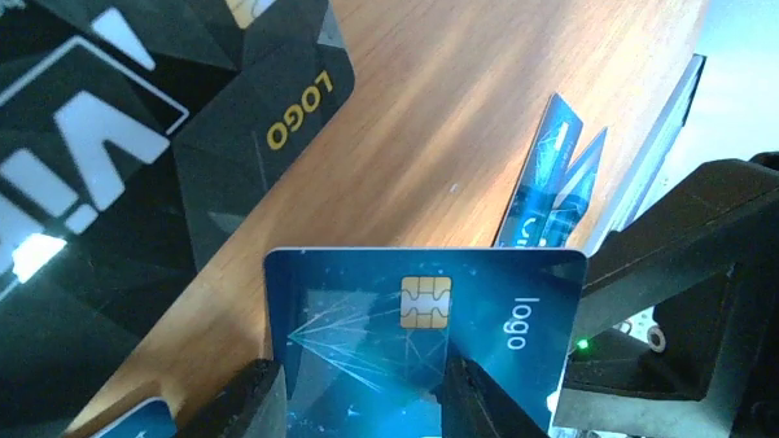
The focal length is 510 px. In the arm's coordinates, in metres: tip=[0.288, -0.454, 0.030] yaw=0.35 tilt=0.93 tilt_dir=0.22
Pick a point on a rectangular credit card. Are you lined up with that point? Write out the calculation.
Rectangular credit card: pixel (368, 320)
Spot straight below the gripper: (356, 381)
Gap right in the picture ≈ 0.004 m
Gap up in the picture ≈ 0.012 m
Picture right, in the arm's axes = (cos(yaw), sin(yaw)) = (cos(0.35), sin(0.35)) = (0.939, 0.343)
Picture up, in the arm's axes = (-sin(yaw), cos(yaw)) = (-0.343, 0.939)
Move = gap right · picture right + gap up · picture up = 0.004 · (0.939, 0.343) + 0.012 · (-0.343, 0.939) = (0.000, 0.013) m
Target = tip + move = (0.288, -0.454) + (0.000, 0.013) = (0.288, -0.441) m
Distance to move = √(0.000² + 0.013²) = 0.013 m
Lined up (within 0.02 m)? 0.013 < 0.02, so yes
